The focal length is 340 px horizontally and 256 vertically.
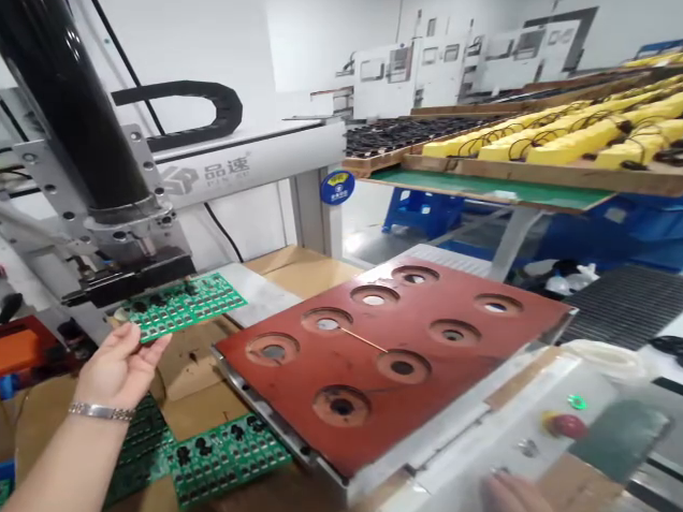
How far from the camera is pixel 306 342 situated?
372 millimetres

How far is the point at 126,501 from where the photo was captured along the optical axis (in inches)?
14.69

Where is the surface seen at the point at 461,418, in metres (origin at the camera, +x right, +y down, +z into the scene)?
(0.114, 0.216, 0.378)

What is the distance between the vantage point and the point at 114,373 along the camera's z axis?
0.859ft

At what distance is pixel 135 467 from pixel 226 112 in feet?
2.305

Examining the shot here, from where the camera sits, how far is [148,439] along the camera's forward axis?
1.439 ft

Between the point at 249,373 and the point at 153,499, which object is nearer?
the point at 249,373

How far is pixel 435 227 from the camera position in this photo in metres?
2.413

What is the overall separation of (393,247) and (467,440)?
2.017 meters

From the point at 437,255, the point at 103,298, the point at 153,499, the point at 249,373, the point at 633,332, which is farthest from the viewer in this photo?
the point at 437,255

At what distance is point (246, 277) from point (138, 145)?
0.409 meters

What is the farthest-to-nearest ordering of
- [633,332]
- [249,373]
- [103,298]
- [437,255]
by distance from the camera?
[437,255]
[633,332]
[249,373]
[103,298]

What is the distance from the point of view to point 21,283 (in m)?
0.320

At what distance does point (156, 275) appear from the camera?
305 millimetres

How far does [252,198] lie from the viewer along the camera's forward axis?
0.741 metres

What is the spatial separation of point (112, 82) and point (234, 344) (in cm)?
51.9

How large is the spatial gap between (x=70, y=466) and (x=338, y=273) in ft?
1.805

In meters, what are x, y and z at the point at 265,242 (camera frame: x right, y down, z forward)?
(-0.188, -0.046, 0.819)

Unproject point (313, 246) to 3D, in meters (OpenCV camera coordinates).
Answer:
(-0.065, -0.026, 0.768)

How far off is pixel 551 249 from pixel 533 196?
1184 millimetres

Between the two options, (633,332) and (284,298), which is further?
(633,332)

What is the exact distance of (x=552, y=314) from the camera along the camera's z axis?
440 mm
